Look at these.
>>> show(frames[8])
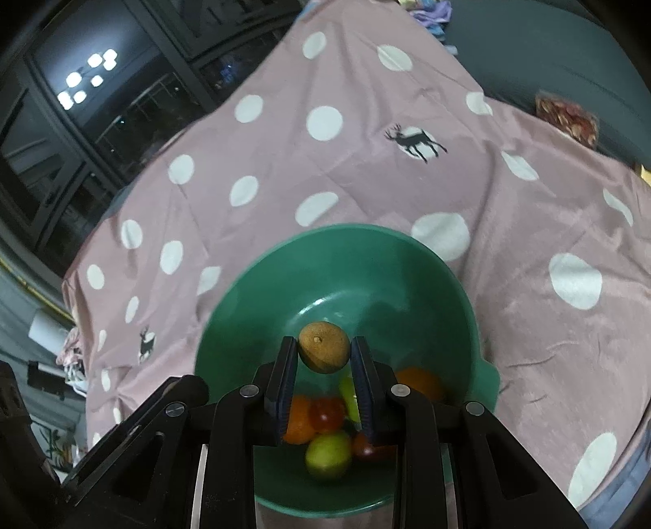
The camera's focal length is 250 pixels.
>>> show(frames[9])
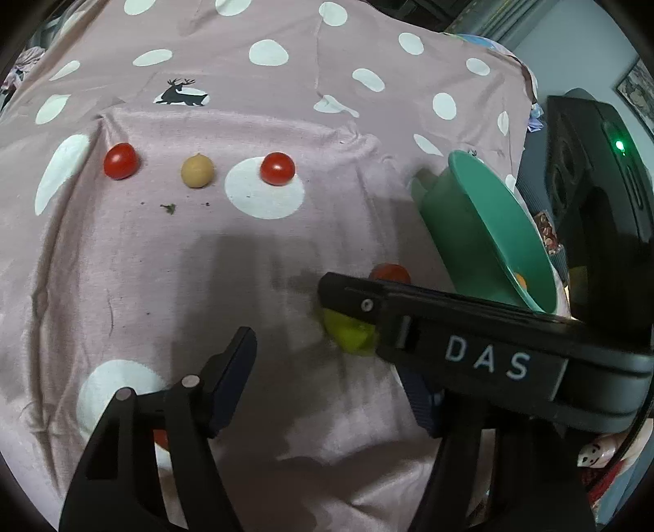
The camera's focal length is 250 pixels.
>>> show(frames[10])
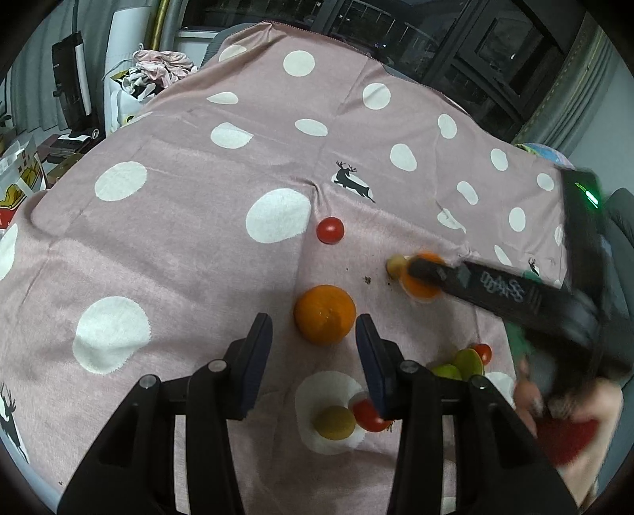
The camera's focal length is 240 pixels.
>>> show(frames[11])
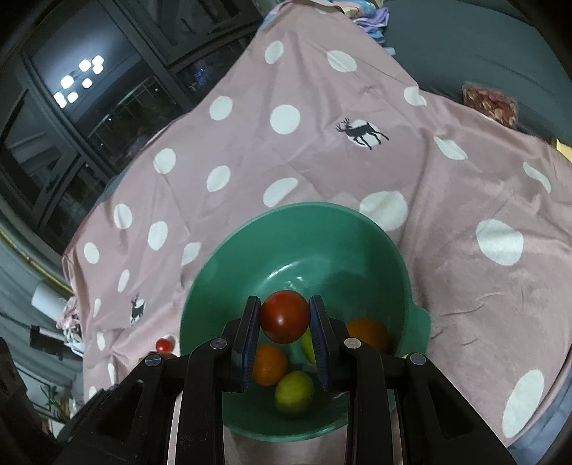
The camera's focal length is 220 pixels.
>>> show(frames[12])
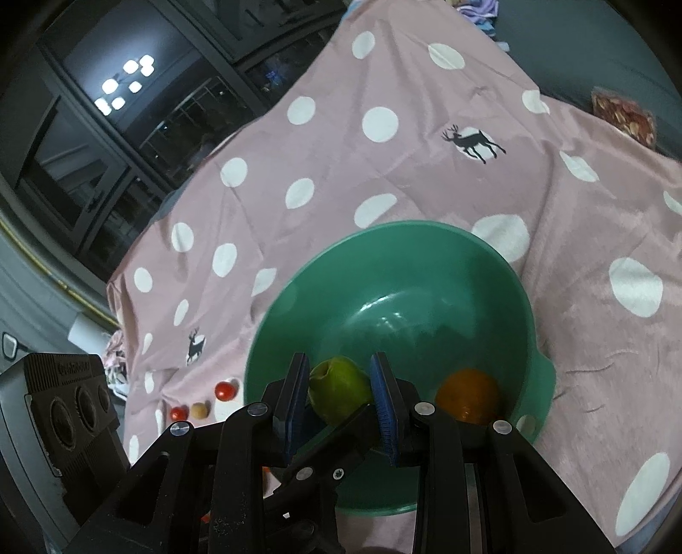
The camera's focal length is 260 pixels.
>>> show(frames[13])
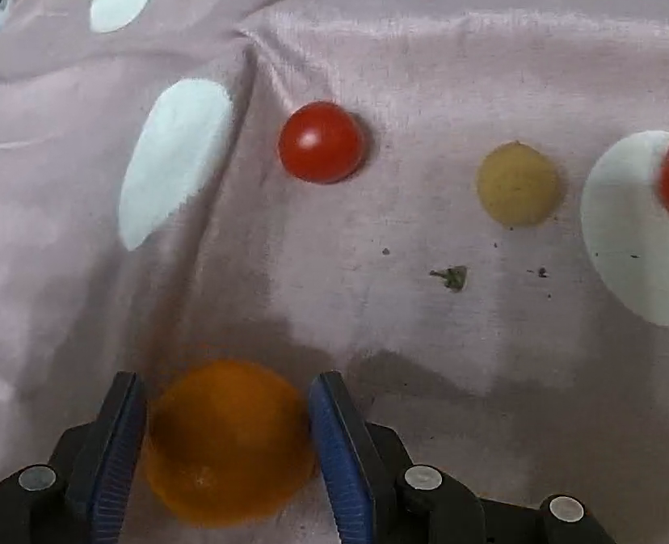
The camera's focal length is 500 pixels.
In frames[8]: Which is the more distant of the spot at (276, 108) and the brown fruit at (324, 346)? spot at (276, 108)
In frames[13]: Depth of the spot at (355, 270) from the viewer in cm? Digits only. 16.0
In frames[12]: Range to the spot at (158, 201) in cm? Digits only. 98.2
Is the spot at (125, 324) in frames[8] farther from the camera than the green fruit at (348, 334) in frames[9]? Yes
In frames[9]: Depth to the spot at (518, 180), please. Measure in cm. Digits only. 55.0
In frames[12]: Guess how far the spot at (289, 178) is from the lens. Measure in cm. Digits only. 47.2
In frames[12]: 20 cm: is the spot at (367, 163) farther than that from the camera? Yes
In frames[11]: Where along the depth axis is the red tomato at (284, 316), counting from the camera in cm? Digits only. 10.6
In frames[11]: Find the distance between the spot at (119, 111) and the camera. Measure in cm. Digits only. 75.0
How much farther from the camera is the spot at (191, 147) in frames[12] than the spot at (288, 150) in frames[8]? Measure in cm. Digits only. 53.0
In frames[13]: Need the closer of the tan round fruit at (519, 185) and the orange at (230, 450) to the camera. orange
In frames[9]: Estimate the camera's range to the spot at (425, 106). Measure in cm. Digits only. 43.0
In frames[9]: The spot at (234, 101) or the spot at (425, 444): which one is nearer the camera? spot at (425, 444)
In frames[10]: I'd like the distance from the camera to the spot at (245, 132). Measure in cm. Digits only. 31.2
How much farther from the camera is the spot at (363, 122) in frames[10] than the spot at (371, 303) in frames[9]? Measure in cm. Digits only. 36.4
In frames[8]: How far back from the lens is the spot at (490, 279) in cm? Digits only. 19.2
